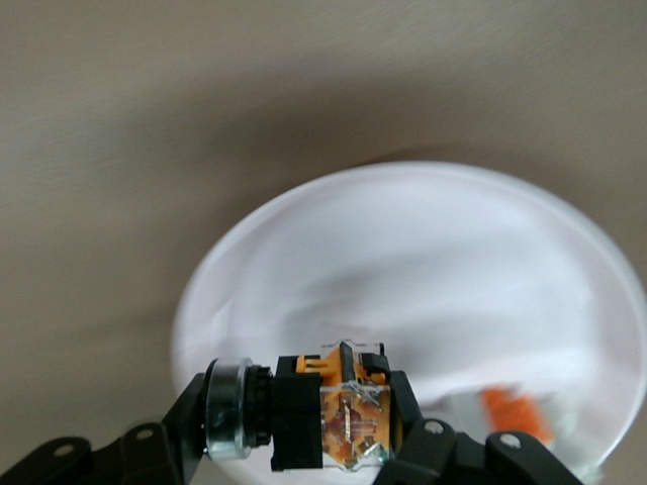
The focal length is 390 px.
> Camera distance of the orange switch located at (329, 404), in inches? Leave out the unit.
5.2
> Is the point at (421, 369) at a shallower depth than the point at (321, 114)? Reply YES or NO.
NO
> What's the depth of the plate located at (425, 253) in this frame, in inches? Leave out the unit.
6.0
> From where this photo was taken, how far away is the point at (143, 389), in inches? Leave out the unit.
7.8
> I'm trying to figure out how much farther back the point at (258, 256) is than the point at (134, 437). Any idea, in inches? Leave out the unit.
1.9
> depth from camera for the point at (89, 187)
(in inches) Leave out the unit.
6.2
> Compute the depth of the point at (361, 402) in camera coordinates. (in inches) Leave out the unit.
5.2
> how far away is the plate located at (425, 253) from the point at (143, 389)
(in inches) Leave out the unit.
6.2
